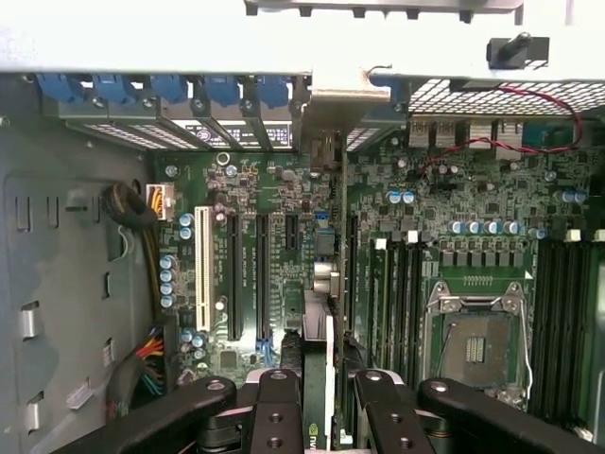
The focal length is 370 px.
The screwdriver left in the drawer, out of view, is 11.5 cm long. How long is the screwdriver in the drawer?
11.5 cm
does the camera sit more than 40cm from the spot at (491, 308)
no
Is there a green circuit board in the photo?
Yes, there is.
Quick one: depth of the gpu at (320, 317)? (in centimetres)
around 13.9cm
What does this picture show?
It shows the inside of an open computer case with a green motherboard, expansion slots and cables, while a black gripper reaches in from the bottom edge around an upright expansion card.
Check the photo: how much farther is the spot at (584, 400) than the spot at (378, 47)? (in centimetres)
around 16.7cm
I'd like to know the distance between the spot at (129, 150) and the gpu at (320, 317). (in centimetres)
around 16.8cm
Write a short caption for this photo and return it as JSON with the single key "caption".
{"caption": "A gripper reaching into an open desktop computer"}
